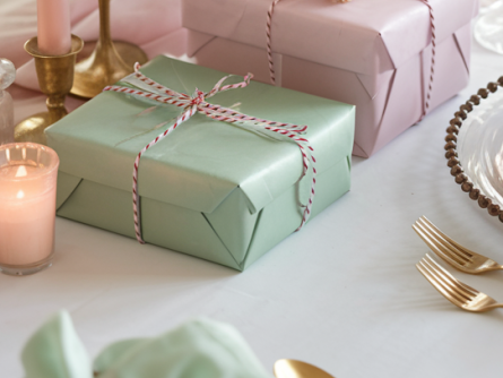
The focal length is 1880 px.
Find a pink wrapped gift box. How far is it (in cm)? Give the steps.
Position in the image: (338, 35)
Edge pixels: (183, 7), (468, 58)
Span in the image = √((468 - 183)² + (58 - 7)²) = 290 px
True span ≈ 15.8 cm
Depth = focal length × true span / span in the image = 1880 × 15.8 / 290 = 102.4 cm
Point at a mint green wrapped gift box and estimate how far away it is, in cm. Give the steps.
Position in the image: (200, 166)
Edge pixels: (61, 164), (348, 166)
Span in the image = √((348 - 61)² + (166 - 164)²) = 287 px
True span ≈ 14.3 cm
Depth = focal length × true span / span in the image = 1880 × 14.3 / 287 = 93.7 cm
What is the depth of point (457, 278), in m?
0.926
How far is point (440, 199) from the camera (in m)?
0.990
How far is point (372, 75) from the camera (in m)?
0.998
